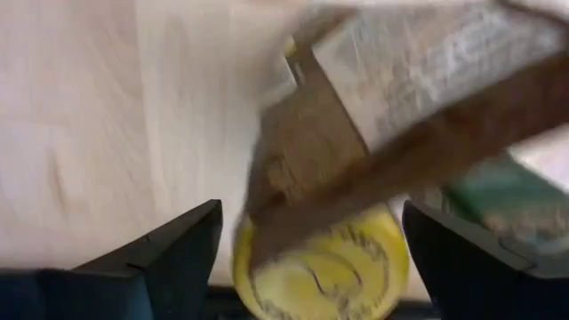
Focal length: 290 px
Q1. Suppose both were swapped for identical balls at the same spots. Which ball would appear tinier, the yellow-lidded jar at pixel <320, 268> or the green-lidded jar at pixel <516, 204>?
(A) the yellow-lidded jar (B) the green-lidded jar
A1. B

Q2. From the camera's view, which of the two is not the rightmost: the yellow-lidded jar at pixel <320, 268> or the green-lidded jar at pixel <516, 204>?
(A) the yellow-lidded jar (B) the green-lidded jar
A2. A

Q3. To start with the rightmost of the two items in the image, which should the arm pick up, the green-lidded jar at pixel <516, 204> or the yellow-lidded jar at pixel <320, 268>?
(A) the green-lidded jar (B) the yellow-lidded jar
A3. A

Q4. Sliding a ruler held flat across the picture from its top edge downward, which of the green-lidded jar at pixel <516, 204> or the yellow-lidded jar at pixel <320, 268> does the ruler reach first?
(A) the yellow-lidded jar (B) the green-lidded jar
A4. B

Q5. If a sensor reports each object's distance from the lens in meters, which reading would be higher, the yellow-lidded jar at pixel <320, 268> or the green-lidded jar at pixel <516, 204>?
(A) the green-lidded jar (B) the yellow-lidded jar
A5. A

